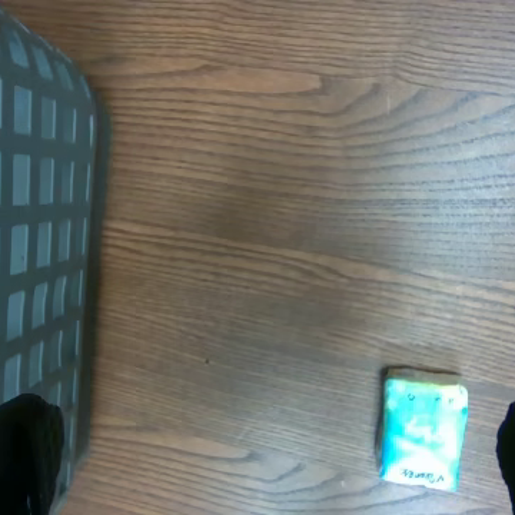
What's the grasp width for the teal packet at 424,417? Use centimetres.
5.3
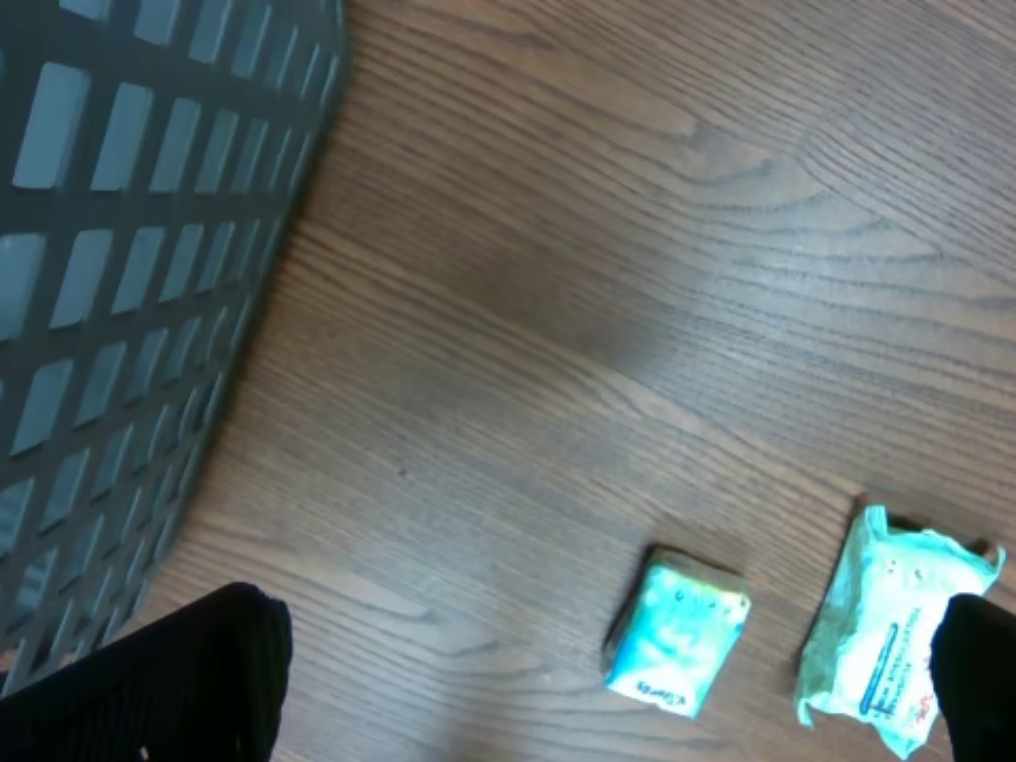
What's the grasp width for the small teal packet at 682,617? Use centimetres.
5.5
